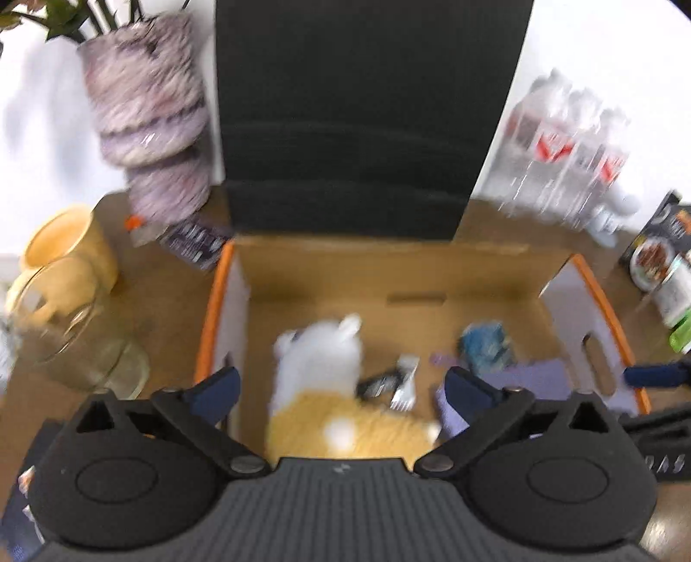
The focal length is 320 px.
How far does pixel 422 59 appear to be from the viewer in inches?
8.05

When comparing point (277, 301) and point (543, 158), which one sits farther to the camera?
point (543, 158)

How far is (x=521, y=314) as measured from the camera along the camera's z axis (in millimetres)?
300

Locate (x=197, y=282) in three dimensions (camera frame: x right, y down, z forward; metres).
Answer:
(-0.143, -0.009, 0.293)

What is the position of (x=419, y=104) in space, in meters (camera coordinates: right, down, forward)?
(0.065, -0.159, 0.237)

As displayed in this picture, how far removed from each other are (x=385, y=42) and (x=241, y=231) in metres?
0.239

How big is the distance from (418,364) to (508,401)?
17.7 centimetres

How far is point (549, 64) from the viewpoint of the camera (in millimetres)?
266

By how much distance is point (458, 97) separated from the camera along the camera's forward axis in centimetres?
22.8

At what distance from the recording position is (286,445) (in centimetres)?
16.0

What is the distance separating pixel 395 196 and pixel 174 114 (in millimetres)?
236

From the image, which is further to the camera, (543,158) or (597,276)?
(597,276)

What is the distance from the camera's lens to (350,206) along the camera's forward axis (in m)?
0.322

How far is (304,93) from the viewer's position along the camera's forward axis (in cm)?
22.9

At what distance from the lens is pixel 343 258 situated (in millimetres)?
252

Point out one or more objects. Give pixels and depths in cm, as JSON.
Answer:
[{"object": "plush toy", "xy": [328, 389], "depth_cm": 18.5}]

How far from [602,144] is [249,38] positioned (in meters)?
0.461

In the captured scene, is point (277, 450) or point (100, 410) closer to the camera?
point (100, 410)
